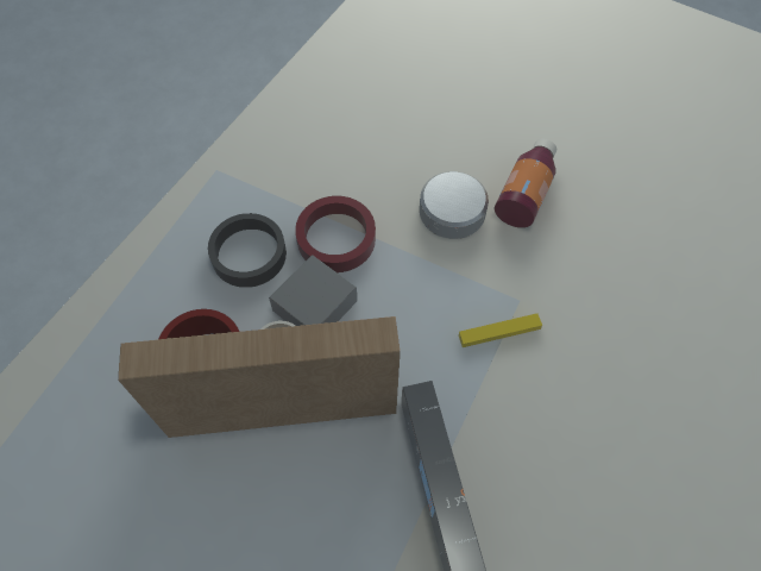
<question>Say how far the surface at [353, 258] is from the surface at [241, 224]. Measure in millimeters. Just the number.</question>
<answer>152</answer>
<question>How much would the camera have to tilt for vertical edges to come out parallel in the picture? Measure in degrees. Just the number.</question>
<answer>61</answer>
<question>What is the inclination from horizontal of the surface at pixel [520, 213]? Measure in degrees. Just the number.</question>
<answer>90</answer>
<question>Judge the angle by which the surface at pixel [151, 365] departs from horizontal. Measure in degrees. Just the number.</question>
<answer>0</answer>
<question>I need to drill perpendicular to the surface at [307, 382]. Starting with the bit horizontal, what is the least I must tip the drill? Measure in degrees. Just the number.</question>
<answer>0</answer>
